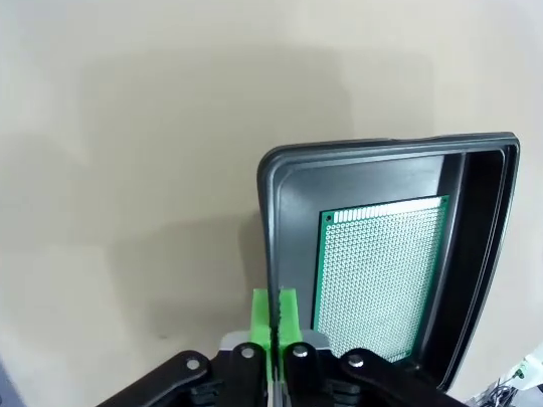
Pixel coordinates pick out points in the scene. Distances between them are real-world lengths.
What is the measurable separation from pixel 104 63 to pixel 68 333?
0.491 ft

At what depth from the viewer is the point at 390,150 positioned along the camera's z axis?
115mm

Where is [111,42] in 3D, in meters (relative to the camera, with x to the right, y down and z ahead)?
(-0.075, -0.075, 0.147)

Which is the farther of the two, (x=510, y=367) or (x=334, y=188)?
(x=510, y=367)

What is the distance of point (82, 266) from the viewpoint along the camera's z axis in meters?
0.173

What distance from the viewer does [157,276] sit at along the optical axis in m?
0.191

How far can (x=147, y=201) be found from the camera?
0.176 metres

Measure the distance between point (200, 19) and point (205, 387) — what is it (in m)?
0.157

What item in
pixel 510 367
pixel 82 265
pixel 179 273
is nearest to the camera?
pixel 82 265

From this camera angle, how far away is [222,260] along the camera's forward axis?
20.2 centimetres

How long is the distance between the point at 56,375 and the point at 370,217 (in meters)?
0.209

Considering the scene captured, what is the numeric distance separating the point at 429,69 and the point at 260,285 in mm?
181

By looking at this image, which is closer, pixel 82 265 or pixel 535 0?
pixel 82 265

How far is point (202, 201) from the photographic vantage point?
188 millimetres

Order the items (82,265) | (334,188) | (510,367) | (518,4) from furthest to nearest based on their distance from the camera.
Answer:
(510,367) → (518,4) → (82,265) → (334,188)

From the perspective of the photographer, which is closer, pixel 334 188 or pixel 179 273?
pixel 334 188

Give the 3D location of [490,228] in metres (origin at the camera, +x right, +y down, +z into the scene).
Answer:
(0.109, 0.013, 0.157)

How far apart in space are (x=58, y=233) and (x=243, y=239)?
10.2 cm

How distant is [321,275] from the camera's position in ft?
0.518

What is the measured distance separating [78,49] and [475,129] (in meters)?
0.274

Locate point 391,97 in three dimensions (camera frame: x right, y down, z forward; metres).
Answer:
(0.075, -0.066, 0.213)

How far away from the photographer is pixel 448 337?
0.190 m

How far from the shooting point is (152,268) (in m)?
0.188
